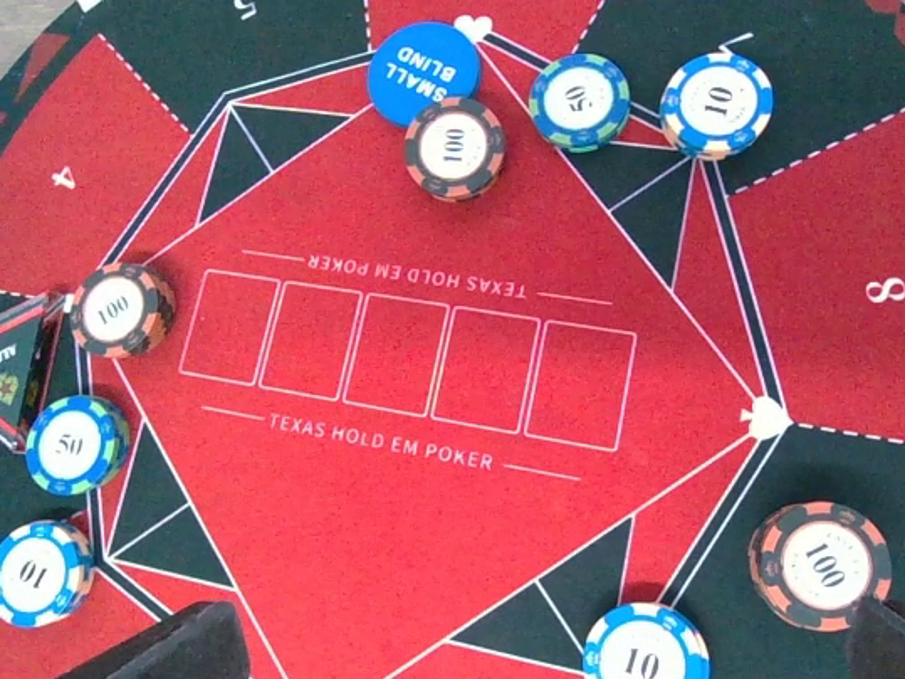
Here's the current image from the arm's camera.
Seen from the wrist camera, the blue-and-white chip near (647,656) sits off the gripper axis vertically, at 0.10 meters down.
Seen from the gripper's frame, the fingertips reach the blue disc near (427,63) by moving 0.05 meters to the left, 0.09 meters up and 0.24 meters forward.
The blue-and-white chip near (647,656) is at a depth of 0.22 meters.
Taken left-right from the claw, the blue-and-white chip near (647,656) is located 0.04 meters to the right.
